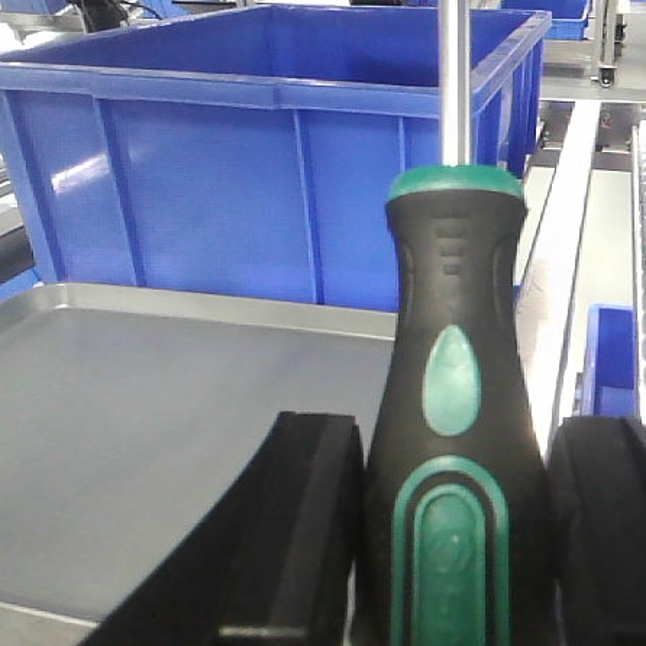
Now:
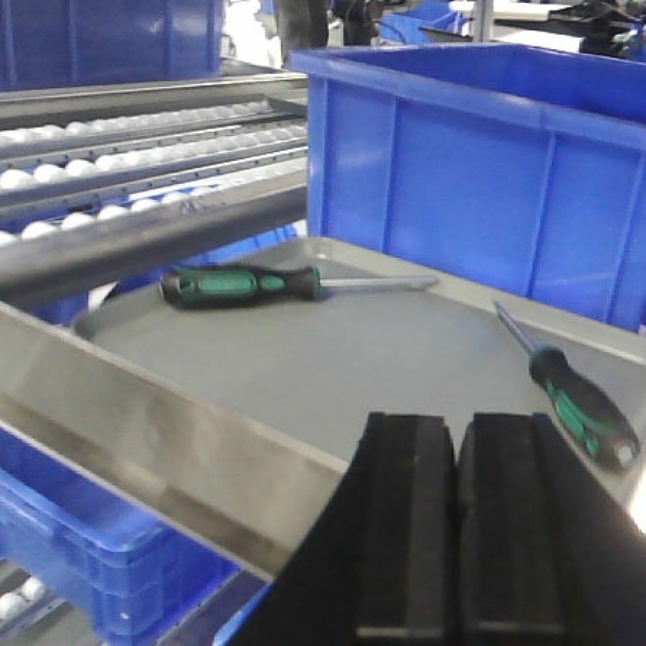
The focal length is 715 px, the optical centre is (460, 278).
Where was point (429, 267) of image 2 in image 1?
[199, 292]
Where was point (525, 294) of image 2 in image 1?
[315, 301]
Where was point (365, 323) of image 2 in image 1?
[121, 383]
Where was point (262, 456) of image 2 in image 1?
out of view
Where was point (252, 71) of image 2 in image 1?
out of view
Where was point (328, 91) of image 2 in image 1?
[10, 106]
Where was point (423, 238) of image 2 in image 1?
[182, 258]
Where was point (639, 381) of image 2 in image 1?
hidden
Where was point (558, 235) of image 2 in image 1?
[334, 225]
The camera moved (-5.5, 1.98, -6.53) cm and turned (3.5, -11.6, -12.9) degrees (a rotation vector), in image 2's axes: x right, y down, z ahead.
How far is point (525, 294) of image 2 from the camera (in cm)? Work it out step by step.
In image 1: (315, 301)
Lens distortion: small
Without the rotation = (315, 301) rotated by (-3.5, 11.6, 12.9) degrees = (454, 327)
Shift in x = 454 - 525 = -71 px
Pixels from centre = 454 - 460 = -6 px
Depth = (focal length · move right - pixels from centre · move ahead) / shift = (715 · (-5.5) - (-6) · (-6.53)) / (-71) = (-3932.5 - 39.18) / (-71) = -3971.68 / (-71) = 55.9 cm
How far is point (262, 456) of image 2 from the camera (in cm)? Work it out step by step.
In image 1: out of view, so can't triangulate
Estimated depth ≈ 36.5 cm
